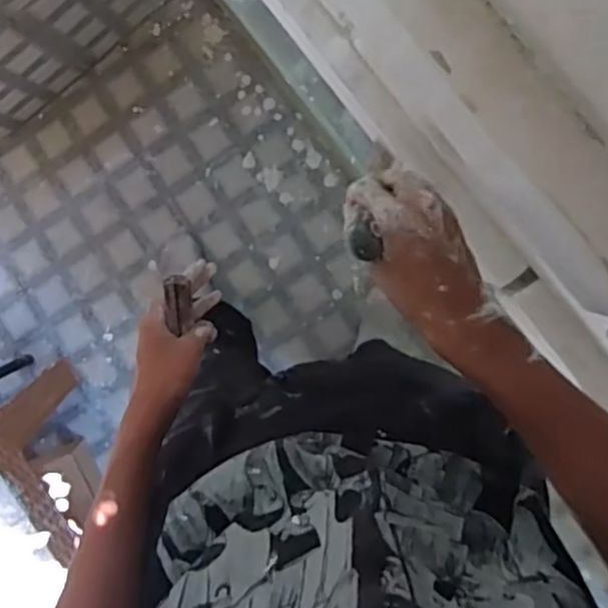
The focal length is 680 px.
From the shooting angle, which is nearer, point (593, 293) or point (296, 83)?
point (593, 293)

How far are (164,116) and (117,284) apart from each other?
1.274 feet

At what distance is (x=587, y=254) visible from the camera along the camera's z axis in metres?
0.408

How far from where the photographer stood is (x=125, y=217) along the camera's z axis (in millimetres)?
1458

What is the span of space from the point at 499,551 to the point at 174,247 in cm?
116.0

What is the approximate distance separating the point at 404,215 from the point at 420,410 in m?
0.154

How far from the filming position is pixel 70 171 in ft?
4.737

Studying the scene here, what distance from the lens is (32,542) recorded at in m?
1.087

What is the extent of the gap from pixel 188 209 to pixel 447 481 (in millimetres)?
1091

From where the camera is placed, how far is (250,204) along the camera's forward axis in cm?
146.8

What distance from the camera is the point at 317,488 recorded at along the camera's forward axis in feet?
1.521

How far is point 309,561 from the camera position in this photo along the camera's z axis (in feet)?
1.374

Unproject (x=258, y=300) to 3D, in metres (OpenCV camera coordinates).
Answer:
(-0.105, -0.012, 1.498)

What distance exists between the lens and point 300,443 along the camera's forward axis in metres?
0.485

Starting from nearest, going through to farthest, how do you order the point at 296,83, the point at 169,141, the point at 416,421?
1. the point at 416,421
2. the point at 296,83
3. the point at 169,141

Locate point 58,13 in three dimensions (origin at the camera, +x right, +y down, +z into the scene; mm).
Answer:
(-438, -522, 1124)

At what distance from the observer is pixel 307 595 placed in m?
0.394

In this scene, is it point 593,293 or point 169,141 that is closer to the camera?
point 593,293

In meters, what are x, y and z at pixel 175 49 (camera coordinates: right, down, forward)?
(-0.285, -0.567, 1.438)

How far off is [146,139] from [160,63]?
6.81 inches

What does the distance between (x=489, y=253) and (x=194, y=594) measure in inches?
16.97

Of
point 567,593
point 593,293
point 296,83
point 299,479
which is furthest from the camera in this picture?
point 296,83

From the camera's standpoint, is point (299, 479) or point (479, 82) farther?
point (299, 479)
